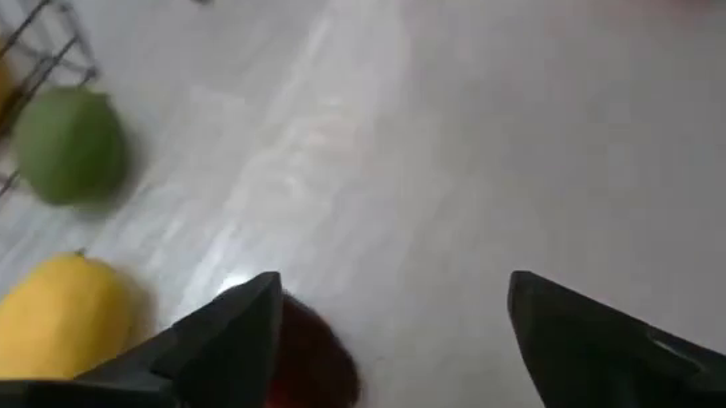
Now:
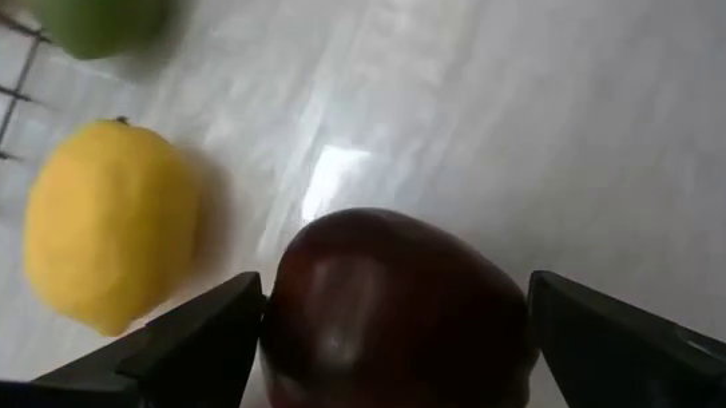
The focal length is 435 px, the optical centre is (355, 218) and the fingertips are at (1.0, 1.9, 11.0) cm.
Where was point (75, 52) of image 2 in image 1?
[45, 199]
